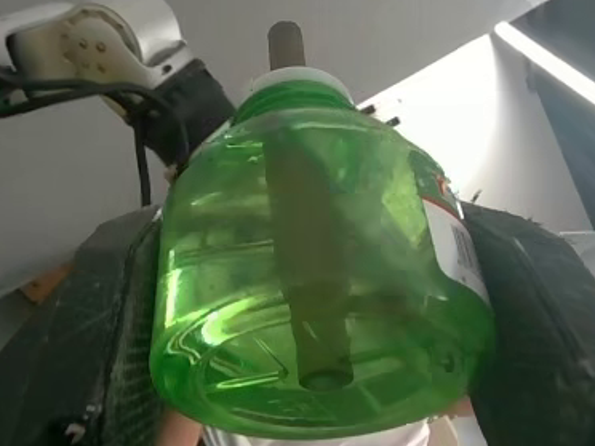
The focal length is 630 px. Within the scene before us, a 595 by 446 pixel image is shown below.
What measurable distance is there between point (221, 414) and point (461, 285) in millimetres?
34

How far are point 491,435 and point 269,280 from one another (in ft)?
0.12

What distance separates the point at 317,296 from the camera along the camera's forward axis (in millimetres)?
70

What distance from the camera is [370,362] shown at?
78 millimetres

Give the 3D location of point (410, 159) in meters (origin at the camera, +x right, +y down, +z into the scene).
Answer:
(0.015, -0.009, 0.087)

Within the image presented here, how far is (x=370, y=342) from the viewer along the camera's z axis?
75 mm

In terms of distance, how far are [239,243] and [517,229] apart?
0.04 meters

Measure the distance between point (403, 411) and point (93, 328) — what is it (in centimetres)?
4.2

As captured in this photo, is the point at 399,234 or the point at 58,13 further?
the point at 58,13

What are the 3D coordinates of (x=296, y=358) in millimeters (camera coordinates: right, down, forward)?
(0, 16, 77)

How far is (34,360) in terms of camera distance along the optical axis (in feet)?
0.21

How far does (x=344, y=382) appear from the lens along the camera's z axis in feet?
0.26

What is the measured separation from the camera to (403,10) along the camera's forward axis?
92.3 centimetres

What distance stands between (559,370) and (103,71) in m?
0.30

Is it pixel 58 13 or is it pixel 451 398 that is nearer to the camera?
pixel 451 398

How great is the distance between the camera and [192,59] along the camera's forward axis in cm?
34.3

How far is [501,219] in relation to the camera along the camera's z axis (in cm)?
8.5

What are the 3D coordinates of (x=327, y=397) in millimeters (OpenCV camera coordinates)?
(3, 22, 82)

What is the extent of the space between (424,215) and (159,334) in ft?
0.12

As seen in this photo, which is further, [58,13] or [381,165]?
[58,13]

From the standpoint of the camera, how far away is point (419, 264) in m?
0.07
